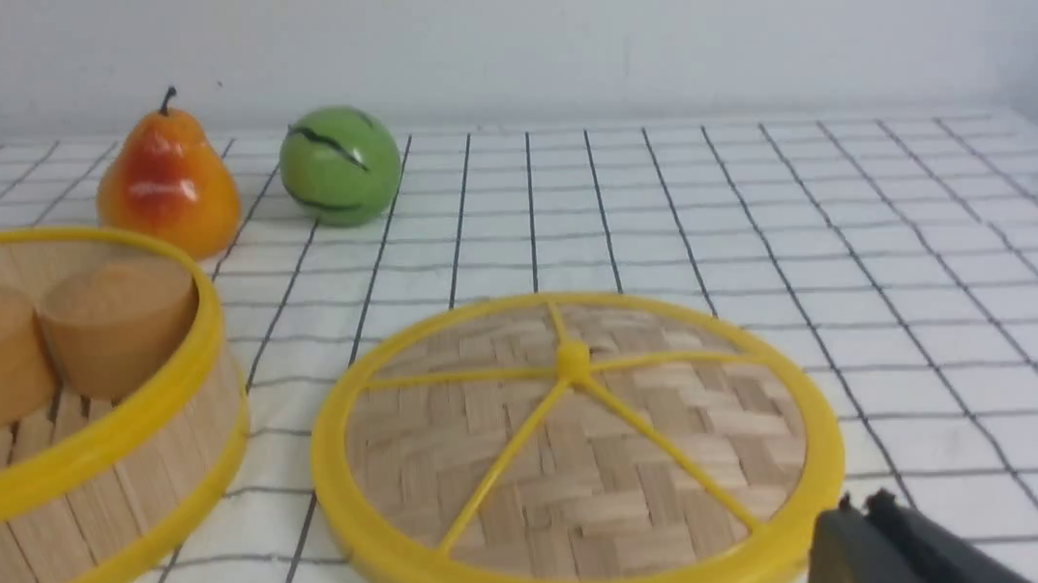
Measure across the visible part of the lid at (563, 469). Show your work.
True span ≈ 21.2 cm
Opposite edges: (311, 461), (843, 479)
Span in pixels = √((843 − 311)² + (479 − 461)²) = 532 px
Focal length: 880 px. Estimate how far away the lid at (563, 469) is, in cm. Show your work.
Distance = focal length × true span / span in pixels = 880 × 21.2 / 532 = 35.1 cm
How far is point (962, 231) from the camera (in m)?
0.55
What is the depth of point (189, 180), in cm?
52.6
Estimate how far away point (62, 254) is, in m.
0.45
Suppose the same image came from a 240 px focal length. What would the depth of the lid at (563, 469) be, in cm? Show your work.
Distance = focal length × true span / span in pixels = 240 × 21.2 / 532 = 9.6 cm
